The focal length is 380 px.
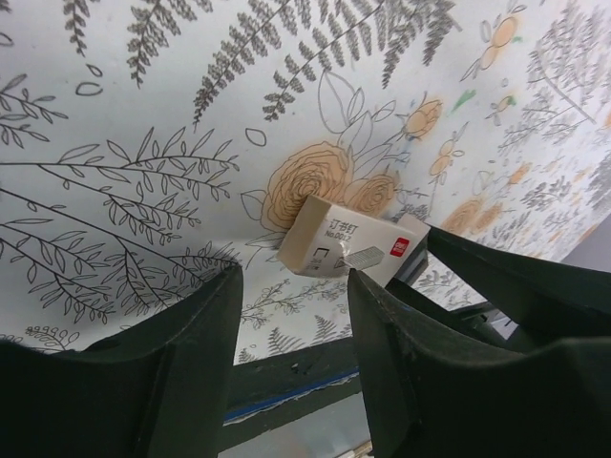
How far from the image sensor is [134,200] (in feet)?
0.341

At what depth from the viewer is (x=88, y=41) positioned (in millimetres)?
75

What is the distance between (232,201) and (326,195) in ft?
0.138

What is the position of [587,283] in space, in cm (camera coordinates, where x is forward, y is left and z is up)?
(14.0, -10.9, -1.9)

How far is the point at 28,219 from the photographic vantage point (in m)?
0.091

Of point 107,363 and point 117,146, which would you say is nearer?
point 107,363

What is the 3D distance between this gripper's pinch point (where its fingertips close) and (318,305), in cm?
6.8

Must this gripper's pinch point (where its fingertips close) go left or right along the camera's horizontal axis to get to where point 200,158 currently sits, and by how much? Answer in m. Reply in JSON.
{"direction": "left", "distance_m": 0.027}

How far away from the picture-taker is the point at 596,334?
14.0cm

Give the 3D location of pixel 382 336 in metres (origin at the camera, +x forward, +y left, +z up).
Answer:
(0.089, -0.020, -0.025)

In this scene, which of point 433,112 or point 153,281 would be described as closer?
point 153,281

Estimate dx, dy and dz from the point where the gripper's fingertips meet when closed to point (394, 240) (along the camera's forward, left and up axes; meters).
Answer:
(0.007, -0.042, 0.014)

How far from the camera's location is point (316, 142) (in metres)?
0.128

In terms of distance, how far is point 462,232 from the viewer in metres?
0.264

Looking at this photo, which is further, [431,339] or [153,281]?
[153,281]

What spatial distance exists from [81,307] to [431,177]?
16.2 cm

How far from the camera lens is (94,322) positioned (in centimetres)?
12.6

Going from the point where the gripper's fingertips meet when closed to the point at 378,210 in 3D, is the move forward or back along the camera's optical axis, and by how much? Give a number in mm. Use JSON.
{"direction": "forward", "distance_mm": 31}

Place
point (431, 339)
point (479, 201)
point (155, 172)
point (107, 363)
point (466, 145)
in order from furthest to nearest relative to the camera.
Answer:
point (479, 201)
point (466, 145)
point (155, 172)
point (431, 339)
point (107, 363)

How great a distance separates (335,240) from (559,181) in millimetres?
274

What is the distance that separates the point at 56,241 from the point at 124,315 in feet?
0.138

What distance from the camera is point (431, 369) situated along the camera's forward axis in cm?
5.7

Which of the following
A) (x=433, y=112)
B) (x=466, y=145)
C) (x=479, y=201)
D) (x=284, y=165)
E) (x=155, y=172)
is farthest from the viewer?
(x=479, y=201)

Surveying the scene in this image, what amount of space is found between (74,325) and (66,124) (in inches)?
2.80

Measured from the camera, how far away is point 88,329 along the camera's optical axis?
12.6 centimetres

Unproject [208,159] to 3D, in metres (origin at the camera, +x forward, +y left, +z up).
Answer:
(0.109, 0.026, 0.021)

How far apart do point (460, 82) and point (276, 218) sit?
93mm
